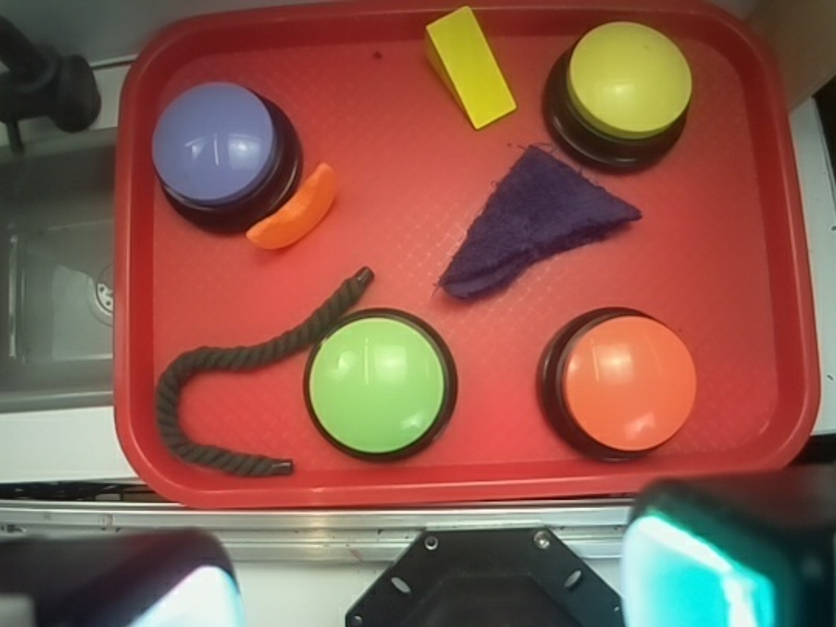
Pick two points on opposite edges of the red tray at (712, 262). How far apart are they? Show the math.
True span: about 41.2 cm
Opposite edges: (117, 265), (802, 233)
Span in the image = sqrt((802 - 117)^2 + (265 - 233)^2) = 686 px
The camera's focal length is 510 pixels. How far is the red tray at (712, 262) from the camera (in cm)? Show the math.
Distance from the camera = focal length * true span / span in the image = 510 * 41.2 / 686 = 30.6 cm
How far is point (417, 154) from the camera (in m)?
0.310
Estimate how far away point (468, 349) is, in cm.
30.1
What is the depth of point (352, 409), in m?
0.266
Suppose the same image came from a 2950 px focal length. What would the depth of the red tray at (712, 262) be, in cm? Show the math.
Distance from the camera = focal length * true span / span in the image = 2950 * 41.2 / 686 = 177.2 cm
